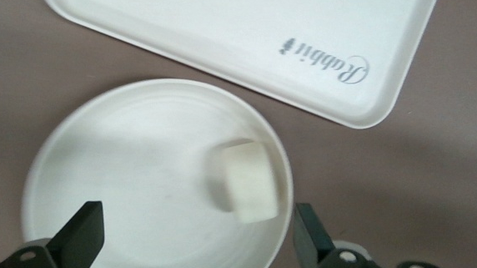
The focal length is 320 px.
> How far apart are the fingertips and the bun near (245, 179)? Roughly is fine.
0.10 metres.
